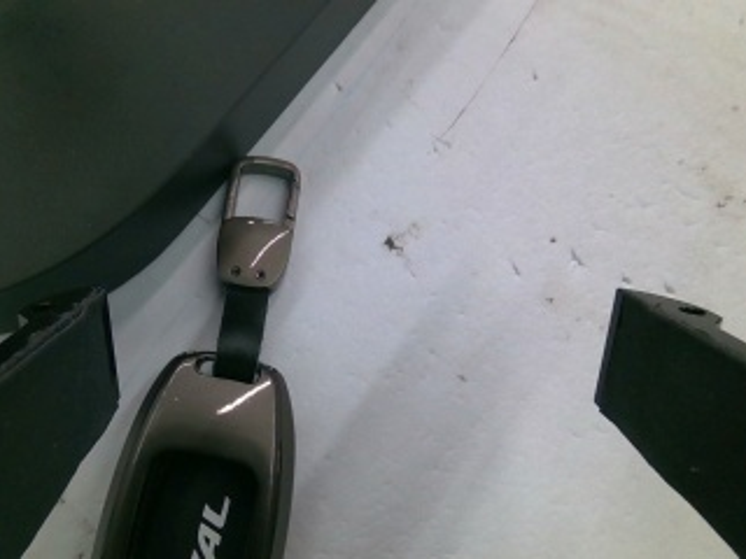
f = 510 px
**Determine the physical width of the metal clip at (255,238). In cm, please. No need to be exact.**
2 centimeters

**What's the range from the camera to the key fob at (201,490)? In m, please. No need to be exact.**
0.12 meters

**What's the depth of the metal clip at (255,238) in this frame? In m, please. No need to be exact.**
0.14 meters

